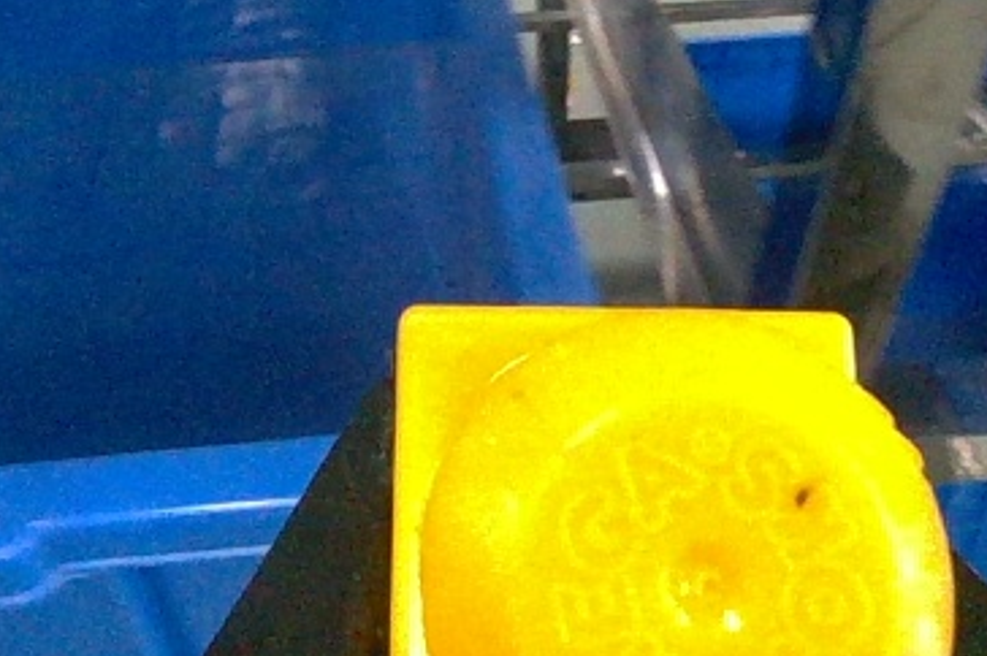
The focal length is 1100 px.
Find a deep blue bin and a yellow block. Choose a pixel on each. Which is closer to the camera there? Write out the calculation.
Deep blue bin: pixel (42, 128), depth: about 62.8 cm
Yellow block: pixel (673, 576), depth: about 6.1 cm
Comparison: 6.1 < 62.8
Closer to the camera: yellow block
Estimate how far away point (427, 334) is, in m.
0.078
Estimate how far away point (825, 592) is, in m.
0.061
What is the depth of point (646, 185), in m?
0.653
